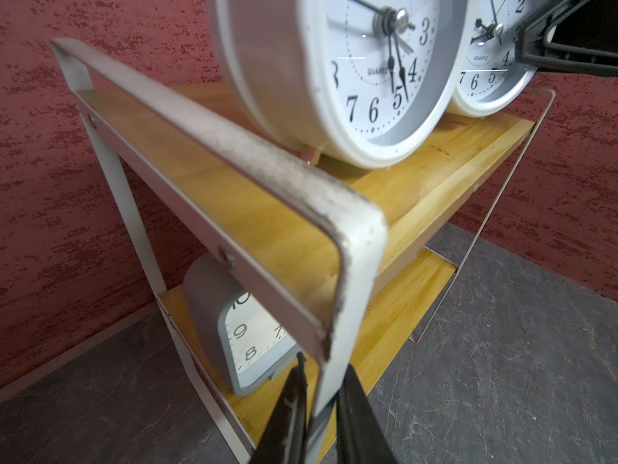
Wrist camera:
I need to know: is the grey clock at (x=251, y=341) over 10 inches from the camera? no
does point (x=455, y=376) exceed 10 inches in distance from the camera yes
Depth-wise, point (x=210, y=214) or point (x=171, y=389): which comes first? point (x=210, y=214)
Does point (x=309, y=362) sit beyond the 20 inches mark from the camera? no
Please compute the straight-line distance between the grey clock at (x=251, y=341) and point (x=547, y=448). Measure in inches. Number only. 16.8
For this image, determine the depth of point (x=547, y=448). Measure in inches. Number only. 12.8
